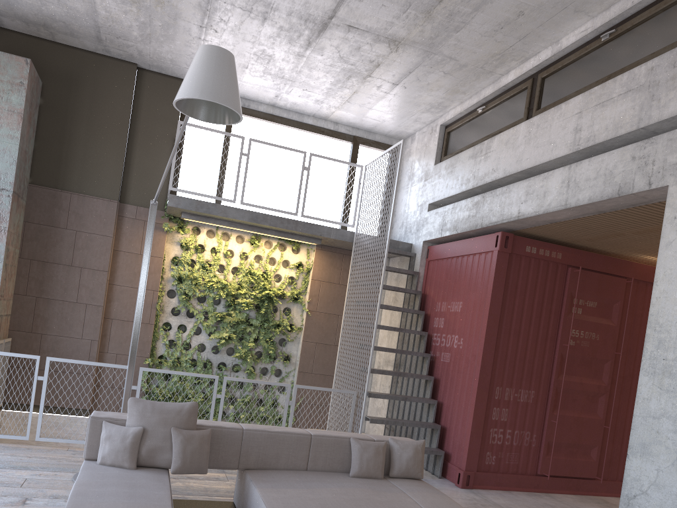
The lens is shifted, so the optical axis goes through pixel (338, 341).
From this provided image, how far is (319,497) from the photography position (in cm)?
448

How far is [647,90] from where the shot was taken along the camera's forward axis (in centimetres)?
488

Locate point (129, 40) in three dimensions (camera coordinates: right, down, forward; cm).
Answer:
(-274, -394, 759)

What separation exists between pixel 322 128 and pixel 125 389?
5.79 meters

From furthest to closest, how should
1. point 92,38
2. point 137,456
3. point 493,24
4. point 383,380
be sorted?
point 383,380 → point 92,38 → point 493,24 → point 137,456

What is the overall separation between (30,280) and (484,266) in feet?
20.1

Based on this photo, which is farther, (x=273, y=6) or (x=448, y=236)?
(x=448, y=236)

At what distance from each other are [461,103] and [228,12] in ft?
11.0

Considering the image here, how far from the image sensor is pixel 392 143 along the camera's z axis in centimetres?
983

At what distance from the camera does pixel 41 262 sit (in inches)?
318

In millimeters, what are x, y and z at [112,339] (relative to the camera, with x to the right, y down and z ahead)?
(-3323, -26, 8532)

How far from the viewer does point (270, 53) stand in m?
7.41

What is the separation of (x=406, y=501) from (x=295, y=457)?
1.08 metres

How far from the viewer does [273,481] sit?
15.6 feet

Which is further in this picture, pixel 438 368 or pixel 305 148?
pixel 305 148

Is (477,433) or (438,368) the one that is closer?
(477,433)

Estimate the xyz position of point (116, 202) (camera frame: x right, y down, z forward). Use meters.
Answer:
(-3.18, -1.99, 8.32)

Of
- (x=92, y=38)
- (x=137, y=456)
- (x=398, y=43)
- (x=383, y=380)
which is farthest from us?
(x=383, y=380)

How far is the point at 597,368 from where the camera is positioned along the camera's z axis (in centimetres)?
746

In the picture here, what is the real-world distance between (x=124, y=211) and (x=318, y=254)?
299 cm

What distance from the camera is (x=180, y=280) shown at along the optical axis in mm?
9088

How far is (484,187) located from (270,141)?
3.70 metres

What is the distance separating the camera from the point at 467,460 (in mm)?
6936
